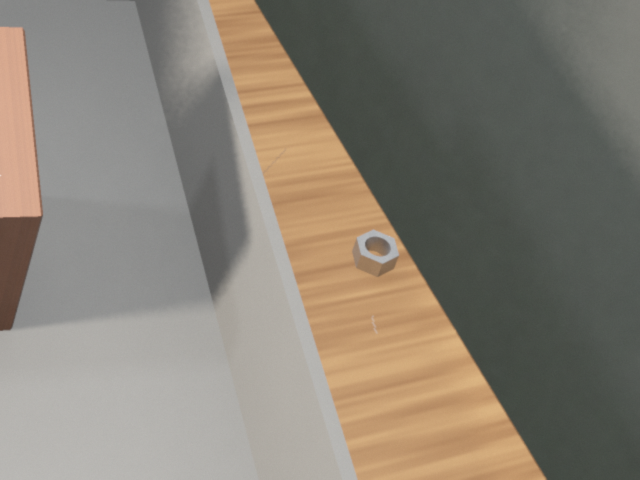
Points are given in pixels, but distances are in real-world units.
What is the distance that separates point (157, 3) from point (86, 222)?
0.369 ft

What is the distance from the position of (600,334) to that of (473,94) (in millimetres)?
167

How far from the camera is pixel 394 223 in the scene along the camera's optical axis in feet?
3.121

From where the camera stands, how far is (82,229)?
0.548 m

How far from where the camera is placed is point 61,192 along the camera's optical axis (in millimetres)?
559

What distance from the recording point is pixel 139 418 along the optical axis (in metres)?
0.494

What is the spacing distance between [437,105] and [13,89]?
47.1cm

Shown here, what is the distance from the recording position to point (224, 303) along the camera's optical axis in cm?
52.2

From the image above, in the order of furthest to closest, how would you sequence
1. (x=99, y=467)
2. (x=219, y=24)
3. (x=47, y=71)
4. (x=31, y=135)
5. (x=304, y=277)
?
(x=219, y=24) → (x=47, y=71) → (x=304, y=277) → (x=99, y=467) → (x=31, y=135)

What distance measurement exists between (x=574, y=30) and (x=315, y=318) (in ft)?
0.905

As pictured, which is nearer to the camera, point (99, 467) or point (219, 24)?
point (99, 467)

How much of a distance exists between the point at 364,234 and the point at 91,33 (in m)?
0.159

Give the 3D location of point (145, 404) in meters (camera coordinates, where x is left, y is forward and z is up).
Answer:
(0.061, 0.498, -0.058)

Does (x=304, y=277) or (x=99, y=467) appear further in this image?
(x=304, y=277)

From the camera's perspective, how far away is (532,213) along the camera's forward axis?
80.5 centimetres

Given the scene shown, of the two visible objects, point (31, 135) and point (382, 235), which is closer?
point (31, 135)

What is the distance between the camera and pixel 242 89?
63.1 centimetres

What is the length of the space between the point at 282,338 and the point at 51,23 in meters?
0.239

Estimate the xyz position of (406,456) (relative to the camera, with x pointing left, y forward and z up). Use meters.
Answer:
(-0.031, 0.512, -0.078)

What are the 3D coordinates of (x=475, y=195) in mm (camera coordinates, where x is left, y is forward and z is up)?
(-94, 856, 27)

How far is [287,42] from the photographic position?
1052mm

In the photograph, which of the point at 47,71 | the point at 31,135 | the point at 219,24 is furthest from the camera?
the point at 219,24

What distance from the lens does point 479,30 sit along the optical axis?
823 millimetres
